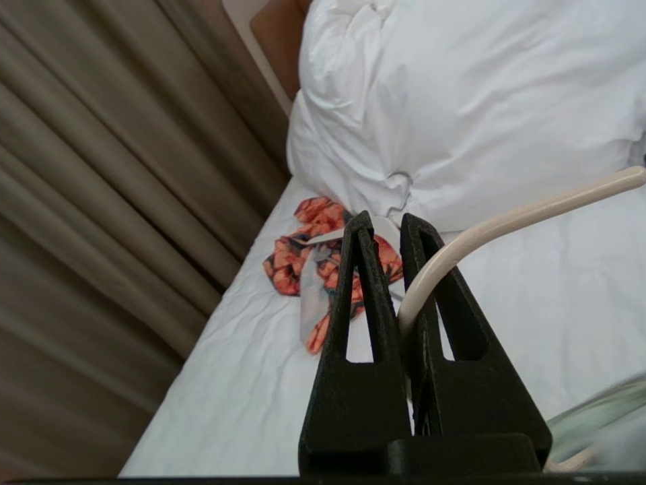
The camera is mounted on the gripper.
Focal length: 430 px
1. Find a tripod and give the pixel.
not found
2. distance camera pixel (135, 394)
(in meters)
1.57 metres
3. Tell me the distance from the camera to pixel (11, 120). (in meters)
1.28 metres
4. depth from camera for the sheet near (599, 302)
(in meters)
0.60 metres
